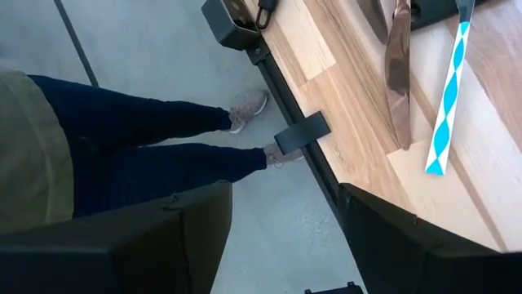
> Is the handle near 439,146 beyond where the jaws end up after a 6.6 inches advance along their pointing direction?
no
> Does the extended centerline of the gripper come within 2 inches of the handle near 439,146?
no
